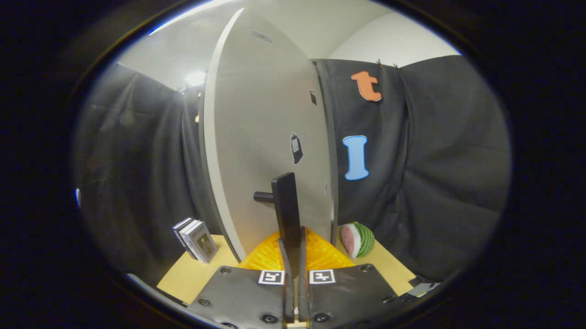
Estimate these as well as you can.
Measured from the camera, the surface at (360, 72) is 77.6 centimetres away.
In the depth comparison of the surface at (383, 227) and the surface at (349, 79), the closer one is the surface at (349, 79).
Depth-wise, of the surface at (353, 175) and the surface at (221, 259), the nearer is the surface at (221, 259).
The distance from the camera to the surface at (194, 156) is 94.3 centimetres.
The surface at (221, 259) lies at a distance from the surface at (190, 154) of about 88.1 centimetres.
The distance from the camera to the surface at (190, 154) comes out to 93.6 centimetres.
